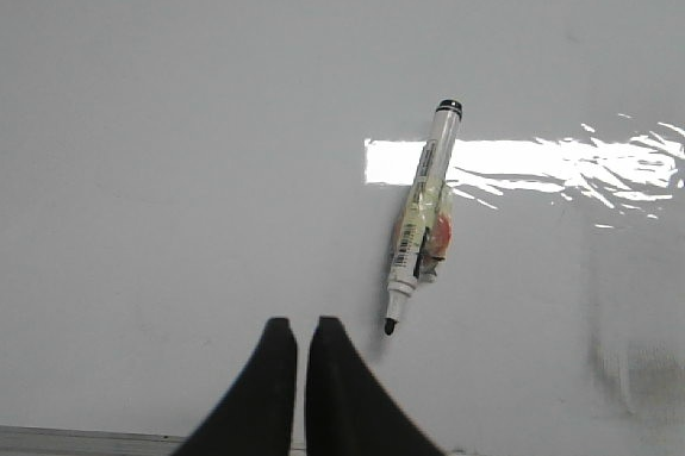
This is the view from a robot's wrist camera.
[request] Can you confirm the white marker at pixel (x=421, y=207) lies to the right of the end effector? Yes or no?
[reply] yes
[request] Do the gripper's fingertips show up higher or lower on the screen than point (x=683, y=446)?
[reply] The gripper's fingertips are higher in the picture.
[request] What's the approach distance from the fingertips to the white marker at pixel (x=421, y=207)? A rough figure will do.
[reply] Still 7 in.
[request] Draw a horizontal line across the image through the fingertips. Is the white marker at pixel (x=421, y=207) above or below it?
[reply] The white marker at pixel (x=421, y=207) appears above the fingertips in the image.
